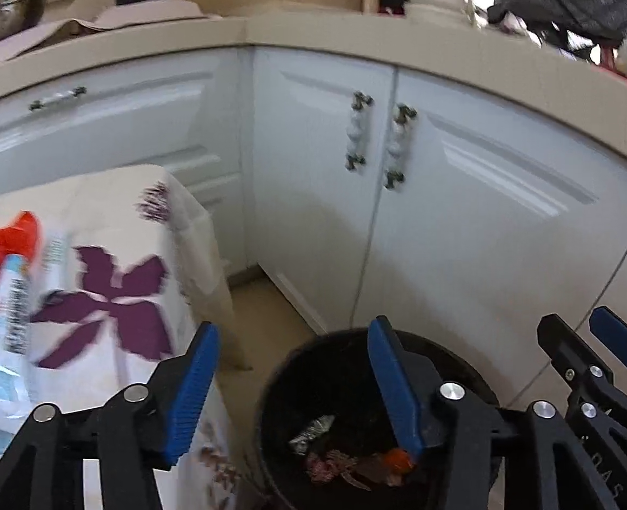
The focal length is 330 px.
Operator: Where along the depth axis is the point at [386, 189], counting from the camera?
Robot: 477 millimeters
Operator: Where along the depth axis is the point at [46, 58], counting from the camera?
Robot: 360 millimeters
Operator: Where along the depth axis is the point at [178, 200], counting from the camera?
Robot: 388 millimeters
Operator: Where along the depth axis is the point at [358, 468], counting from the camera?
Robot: 377 millimeters
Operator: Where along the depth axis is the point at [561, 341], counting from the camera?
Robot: 123 millimeters
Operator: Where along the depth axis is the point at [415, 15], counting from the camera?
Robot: 656 millimeters
